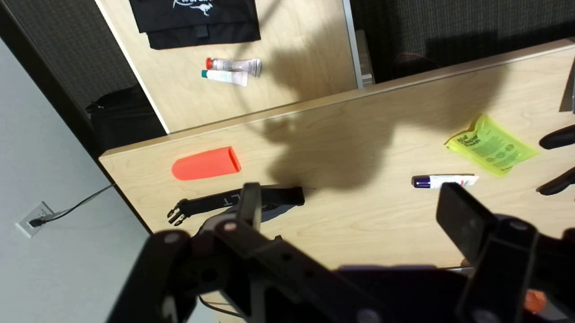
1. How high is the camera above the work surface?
Approximately 39.9 centimeters.
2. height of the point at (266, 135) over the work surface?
Approximately 0.0 centimeters.
